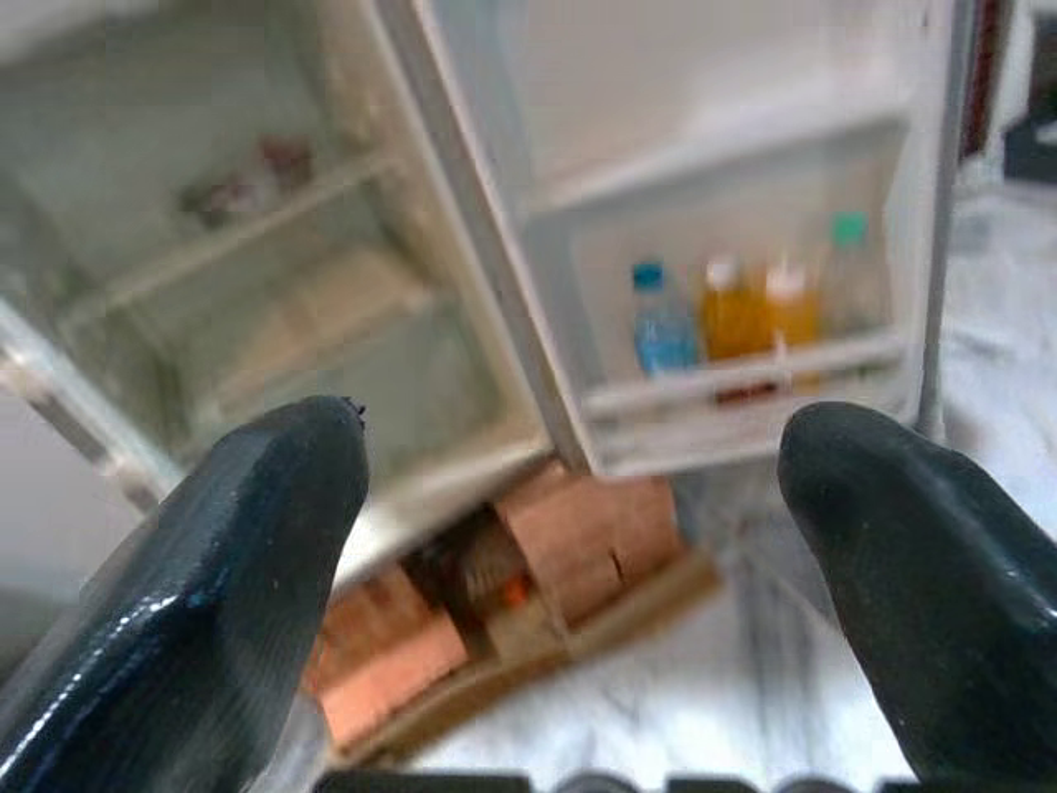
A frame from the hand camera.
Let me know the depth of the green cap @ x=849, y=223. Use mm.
602 mm or so.
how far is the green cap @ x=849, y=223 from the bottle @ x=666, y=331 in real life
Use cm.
They're about 18.8 cm apart.
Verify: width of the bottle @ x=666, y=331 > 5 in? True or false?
False.
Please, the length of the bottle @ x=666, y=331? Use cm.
It's about 11.3 cm long.
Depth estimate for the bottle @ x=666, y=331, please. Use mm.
665 mm from the camera.
